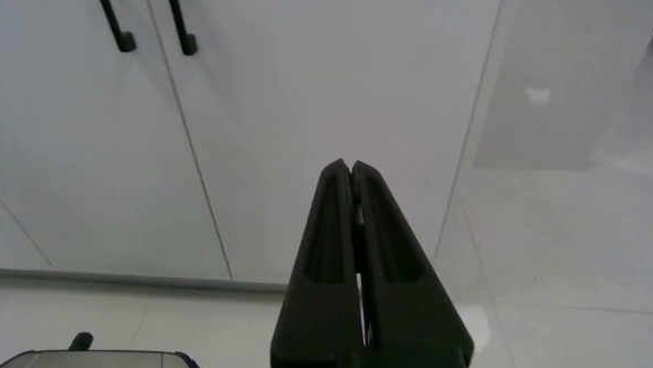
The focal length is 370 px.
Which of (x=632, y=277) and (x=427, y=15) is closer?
(x=427, y=15)

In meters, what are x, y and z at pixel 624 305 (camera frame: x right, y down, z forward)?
(0.618, 0.253, 0.746)

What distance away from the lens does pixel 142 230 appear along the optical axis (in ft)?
2.189

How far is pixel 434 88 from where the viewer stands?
1.436 feet

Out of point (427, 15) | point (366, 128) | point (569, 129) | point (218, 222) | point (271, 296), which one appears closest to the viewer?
point (427, 15)

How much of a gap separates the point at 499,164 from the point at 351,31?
2.685 ft

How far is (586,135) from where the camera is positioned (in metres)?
1.060

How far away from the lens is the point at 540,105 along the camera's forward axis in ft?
3.372

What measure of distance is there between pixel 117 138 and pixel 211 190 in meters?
0.155

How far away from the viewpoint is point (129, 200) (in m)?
0.617

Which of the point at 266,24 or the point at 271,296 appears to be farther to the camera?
the point at 271,296

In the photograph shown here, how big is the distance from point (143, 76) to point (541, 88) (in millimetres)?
998

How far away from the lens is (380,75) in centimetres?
43.5

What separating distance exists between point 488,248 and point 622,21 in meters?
0.648

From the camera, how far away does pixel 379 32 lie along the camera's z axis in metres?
0.403

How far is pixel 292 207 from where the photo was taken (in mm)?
591

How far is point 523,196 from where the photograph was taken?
0.967m

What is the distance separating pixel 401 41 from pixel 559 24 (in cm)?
74.2

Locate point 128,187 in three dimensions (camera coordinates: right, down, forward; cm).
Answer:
(-32.6, 0.6, 59.7)

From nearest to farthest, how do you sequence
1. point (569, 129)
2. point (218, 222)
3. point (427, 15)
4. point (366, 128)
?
point (427, 15)
point (366, 128)
point (218, 222)
point (569, 129)

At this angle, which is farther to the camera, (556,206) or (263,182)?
(556,206)

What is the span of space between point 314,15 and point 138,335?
0.707 m

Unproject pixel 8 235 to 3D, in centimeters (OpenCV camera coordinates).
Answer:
(-64.3, 10.4, 72.9)
